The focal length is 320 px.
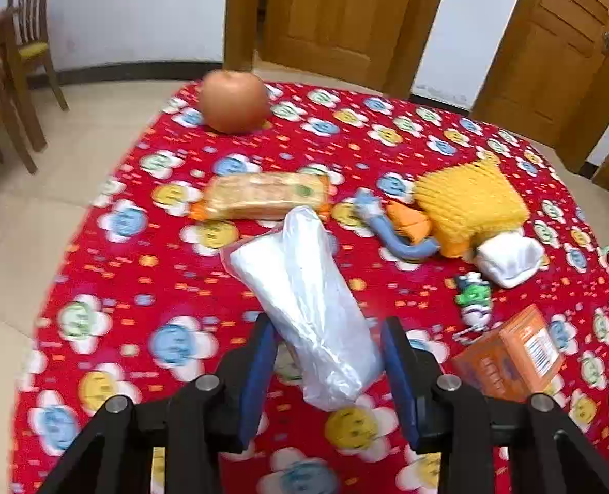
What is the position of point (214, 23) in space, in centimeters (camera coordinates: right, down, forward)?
(-47.4, -109.5, 124.3)

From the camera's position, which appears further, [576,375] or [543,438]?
[576,375]

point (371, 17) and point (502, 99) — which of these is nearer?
point (371, 17)

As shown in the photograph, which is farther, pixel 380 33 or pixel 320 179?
pixel 380 33

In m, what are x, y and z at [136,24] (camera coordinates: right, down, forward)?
(-0.946, -1.182, 1.223)

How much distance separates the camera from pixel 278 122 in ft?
1.07

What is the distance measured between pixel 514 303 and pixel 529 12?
164.4 centimetres

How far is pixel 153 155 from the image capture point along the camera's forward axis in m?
0.27

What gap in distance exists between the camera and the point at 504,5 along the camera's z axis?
91.4 centimetres

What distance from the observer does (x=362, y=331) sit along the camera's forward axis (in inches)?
4.30

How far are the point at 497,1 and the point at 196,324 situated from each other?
5.412ft

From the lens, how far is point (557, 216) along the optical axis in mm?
294

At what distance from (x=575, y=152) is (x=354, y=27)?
1.62 meters

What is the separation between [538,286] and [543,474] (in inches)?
9.75

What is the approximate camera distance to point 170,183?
0.25 m

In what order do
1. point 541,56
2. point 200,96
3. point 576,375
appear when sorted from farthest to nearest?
1. point 541,56
2. point 200,96
3. point 576,375

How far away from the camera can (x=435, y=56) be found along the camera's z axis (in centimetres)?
123.2

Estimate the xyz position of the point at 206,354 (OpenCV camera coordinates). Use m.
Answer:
(-0.058, 0.062, 0.171)

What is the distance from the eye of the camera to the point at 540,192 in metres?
0.32

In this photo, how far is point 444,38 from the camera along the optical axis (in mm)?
1146

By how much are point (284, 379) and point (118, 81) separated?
2.06 metres

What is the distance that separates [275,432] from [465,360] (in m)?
0.12

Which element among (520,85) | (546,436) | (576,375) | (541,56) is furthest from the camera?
(520,85)
